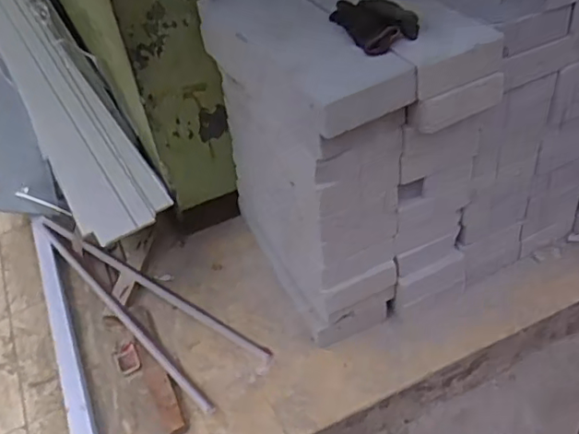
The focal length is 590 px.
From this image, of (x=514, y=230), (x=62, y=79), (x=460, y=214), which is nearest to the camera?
(x=460, y=214)

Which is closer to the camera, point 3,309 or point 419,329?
point 419,329

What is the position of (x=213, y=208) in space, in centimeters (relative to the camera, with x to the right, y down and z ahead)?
(-24.2, -2.6, 188.6)

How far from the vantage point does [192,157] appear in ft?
5.627

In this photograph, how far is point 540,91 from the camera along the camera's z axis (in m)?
1.351

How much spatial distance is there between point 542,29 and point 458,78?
24.4cm

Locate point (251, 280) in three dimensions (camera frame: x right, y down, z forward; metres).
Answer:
(-0.110, 0.183, 1.708)

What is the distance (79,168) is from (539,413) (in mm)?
1440

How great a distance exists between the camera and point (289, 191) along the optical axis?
1362mm

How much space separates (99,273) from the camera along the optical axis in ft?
5.928

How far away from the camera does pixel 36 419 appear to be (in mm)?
1473

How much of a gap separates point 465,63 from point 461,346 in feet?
2.410

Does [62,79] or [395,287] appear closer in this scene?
[395,287]

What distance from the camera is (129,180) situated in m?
1.686

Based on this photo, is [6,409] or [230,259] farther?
[230,259]

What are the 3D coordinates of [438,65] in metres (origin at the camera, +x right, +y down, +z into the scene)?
(0.279, -0.283, 1.104)

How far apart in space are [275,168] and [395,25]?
40.6cm

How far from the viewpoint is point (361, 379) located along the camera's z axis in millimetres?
1455

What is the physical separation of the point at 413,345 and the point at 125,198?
869 millimetres

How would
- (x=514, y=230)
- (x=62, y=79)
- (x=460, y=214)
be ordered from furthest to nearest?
(x=62, y=79) → (x=514, y=230) → (x=460, y=214)

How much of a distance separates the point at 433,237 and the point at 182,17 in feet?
2.701

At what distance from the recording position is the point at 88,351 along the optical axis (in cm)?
161.0

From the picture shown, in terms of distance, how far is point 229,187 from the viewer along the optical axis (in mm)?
1853
